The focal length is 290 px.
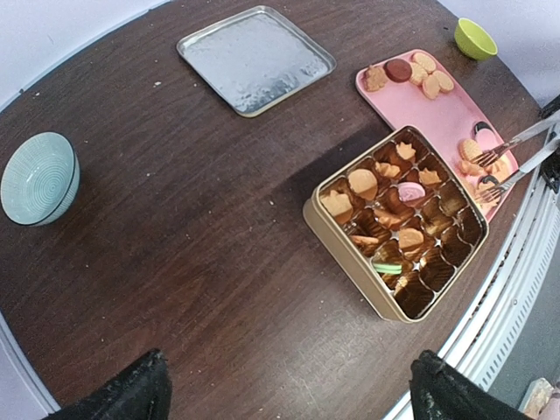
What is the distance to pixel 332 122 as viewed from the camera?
1.267ft

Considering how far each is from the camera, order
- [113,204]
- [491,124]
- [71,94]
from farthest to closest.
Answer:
1. [491,124]
2. [71,94]
3. [113,204]

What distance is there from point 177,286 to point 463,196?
1.196 feet

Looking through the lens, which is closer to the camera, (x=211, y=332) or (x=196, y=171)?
(x=211, y=332)

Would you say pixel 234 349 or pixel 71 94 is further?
pixel 71 94

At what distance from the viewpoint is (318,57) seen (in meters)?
0.415

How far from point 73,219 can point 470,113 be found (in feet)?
2.130

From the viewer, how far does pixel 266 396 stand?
11.10 inches

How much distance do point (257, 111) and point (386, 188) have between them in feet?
0.620

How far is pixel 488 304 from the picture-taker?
360 mm

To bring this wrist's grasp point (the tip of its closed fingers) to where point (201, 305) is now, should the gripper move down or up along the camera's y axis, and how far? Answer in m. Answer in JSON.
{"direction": "down", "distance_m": 0.040}

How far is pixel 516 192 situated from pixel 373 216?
350 mm

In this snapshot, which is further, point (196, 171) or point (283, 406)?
point (196, 171)

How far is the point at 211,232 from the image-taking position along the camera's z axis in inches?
12.59

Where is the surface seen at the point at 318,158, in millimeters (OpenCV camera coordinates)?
(38, -76, 367)

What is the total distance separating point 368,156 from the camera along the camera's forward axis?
321 mm

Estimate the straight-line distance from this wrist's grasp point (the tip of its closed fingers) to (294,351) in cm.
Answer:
22.8

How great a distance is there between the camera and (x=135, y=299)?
0.934 feet

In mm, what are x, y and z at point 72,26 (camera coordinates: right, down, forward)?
(-351, -313, 319)

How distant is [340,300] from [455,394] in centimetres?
26.7

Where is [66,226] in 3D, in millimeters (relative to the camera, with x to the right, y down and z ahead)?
(-268, 9, 287)

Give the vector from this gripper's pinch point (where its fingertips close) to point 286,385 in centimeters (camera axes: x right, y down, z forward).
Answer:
(-0.2, 13.0, 19.6)

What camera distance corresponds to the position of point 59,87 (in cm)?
33.1

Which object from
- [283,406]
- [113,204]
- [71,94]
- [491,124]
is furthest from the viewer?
[491,124]

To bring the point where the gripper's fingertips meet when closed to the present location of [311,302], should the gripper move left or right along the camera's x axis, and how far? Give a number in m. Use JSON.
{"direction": "right", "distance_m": 0.026}

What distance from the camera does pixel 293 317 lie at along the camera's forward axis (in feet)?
1.020

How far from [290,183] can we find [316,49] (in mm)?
243
